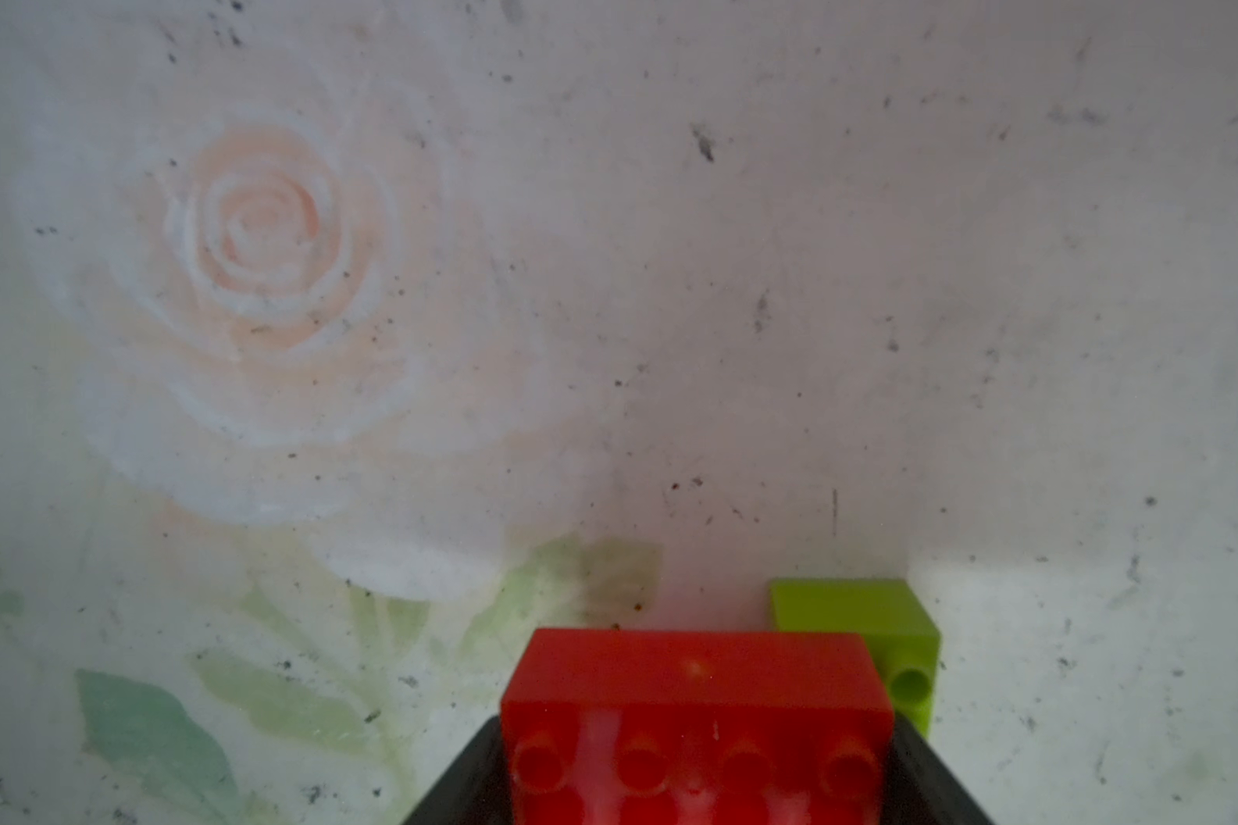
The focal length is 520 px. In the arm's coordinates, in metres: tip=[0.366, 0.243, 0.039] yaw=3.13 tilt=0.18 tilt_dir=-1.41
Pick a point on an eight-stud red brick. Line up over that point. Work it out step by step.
Eight-stud red brick: at (694, 680)
Where the gripper would land: (700, 737)
Error right in the picture ≈ -0.001 m
Error up in the picture ≈ 0.016 m
Picture right, in the arm's axes = (cos(yaw), sin(yaw)) = (cos(3.13), sin(3.13)) = (-1.000, 0.012)
Picture up, in the arm's axes = (-sin(yaw), cos(yaw)) = (-0.012, -1.000)
Move = error right · picture right + error up · picture up = -0.001 · (-1.000, 0.012) + 0.016 · (-0.012, -1.000) = (0.001, -0.016) m
Goal = tip + move = (0.366, 0.243) + (0.001, -0.016) = (0.367, 0.227) m
Distance to move = √(0.001² + (-0.016)²) = 0.016 m
Already lined up (within 0.02 m)? 0.016 < 0.02, so yes
